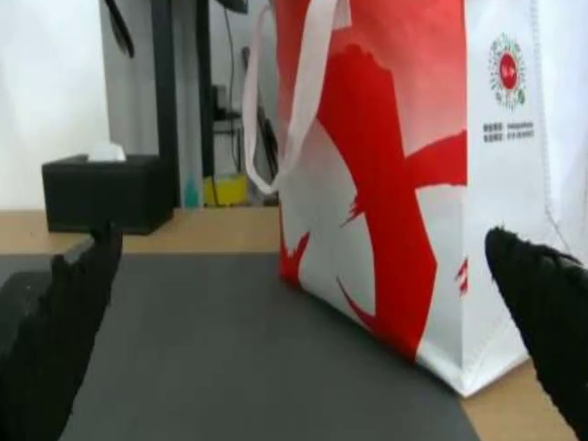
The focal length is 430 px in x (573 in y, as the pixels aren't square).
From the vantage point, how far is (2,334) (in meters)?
0.073

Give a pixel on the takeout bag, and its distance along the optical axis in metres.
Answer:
[409, 142], 0.348 metres

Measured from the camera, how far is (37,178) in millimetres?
916

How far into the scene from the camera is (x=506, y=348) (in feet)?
1.226

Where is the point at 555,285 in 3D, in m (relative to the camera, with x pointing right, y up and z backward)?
(0.059, -0.011, -0.101)

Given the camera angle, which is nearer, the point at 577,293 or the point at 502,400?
the point at 577,293

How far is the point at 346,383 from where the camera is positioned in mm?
385

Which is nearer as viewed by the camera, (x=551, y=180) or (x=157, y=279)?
(x=551, y=180)

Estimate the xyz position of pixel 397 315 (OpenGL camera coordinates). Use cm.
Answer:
(9.0, -6.3, -38.2)

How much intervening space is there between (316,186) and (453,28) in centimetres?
15.6

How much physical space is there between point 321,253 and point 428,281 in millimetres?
118

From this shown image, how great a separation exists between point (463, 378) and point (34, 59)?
3.055 feet

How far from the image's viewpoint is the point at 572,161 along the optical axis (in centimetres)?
38.9

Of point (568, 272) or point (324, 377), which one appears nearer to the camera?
point (568, 272)

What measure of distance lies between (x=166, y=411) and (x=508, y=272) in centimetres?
30.2

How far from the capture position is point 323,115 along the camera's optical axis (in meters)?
0.391

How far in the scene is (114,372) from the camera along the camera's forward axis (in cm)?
39.1

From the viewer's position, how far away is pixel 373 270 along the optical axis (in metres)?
0.387
